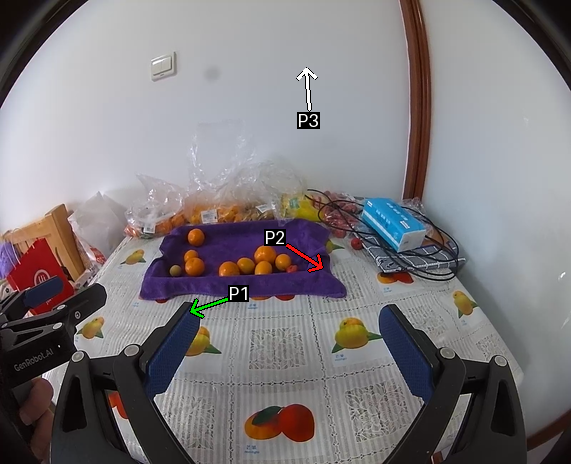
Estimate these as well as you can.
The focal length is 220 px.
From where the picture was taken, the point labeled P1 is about 3.9 inches away.
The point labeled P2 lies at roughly 15.6 inches from the camera.
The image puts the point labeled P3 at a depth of 19.3 inches.
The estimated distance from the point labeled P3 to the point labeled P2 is 21.8 inches.
